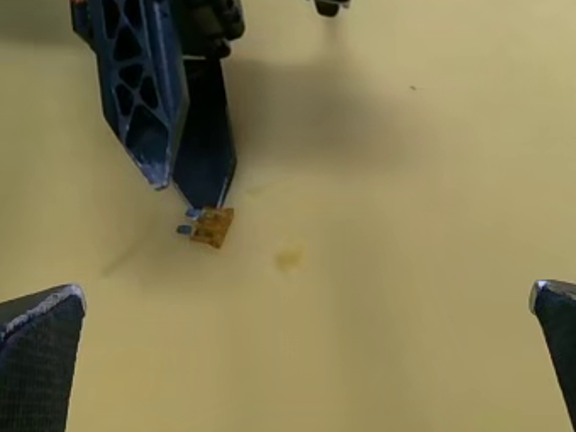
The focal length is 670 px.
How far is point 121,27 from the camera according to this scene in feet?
0.720

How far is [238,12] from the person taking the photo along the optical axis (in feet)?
0.835

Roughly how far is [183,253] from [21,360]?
0.171 m

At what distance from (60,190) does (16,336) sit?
0.191 m

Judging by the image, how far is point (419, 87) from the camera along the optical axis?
0.318 m

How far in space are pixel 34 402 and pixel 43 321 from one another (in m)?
0.011

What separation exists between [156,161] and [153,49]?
1.44 inches

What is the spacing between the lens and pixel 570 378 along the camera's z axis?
3.73 inches

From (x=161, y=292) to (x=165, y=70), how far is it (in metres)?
0.077

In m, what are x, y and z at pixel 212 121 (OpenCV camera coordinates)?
(-0.031, -0.039, 0.271)

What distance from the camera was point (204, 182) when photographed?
25.9cm

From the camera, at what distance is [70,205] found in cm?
25.0

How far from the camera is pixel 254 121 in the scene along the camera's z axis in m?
0.289

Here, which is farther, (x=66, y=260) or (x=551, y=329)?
(x=66, y=260)

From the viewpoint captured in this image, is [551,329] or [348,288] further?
[348,288]

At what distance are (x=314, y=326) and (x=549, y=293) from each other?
139 millimetres

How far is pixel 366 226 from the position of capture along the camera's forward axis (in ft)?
0.865

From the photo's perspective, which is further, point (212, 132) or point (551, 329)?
point (212, 132)

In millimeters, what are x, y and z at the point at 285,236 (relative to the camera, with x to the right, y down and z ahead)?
(-1, 8, 255)

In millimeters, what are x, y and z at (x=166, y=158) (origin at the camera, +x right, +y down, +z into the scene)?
(-39, -18, 212)

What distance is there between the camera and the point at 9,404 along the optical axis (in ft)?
0.228
